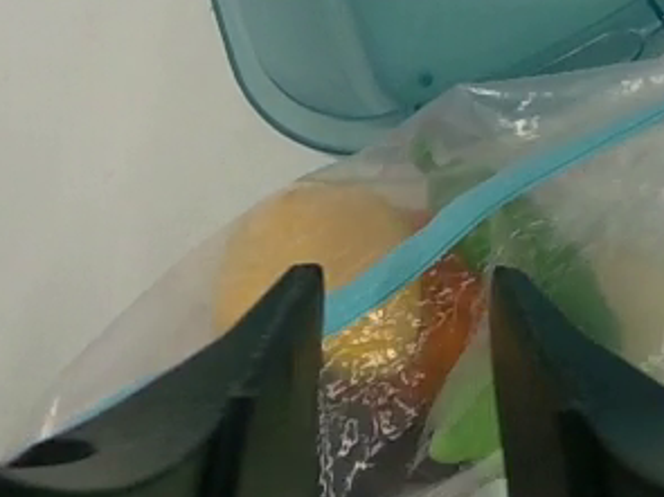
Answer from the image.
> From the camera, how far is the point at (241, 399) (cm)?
9.2 cm.
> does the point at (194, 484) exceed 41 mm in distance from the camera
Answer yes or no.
Yes.
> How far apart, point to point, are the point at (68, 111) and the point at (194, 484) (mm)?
526 mm.
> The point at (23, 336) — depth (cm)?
54.9 cm.
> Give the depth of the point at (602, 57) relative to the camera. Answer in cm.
32.2 cm.
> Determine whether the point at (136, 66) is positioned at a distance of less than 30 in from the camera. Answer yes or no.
Yes.
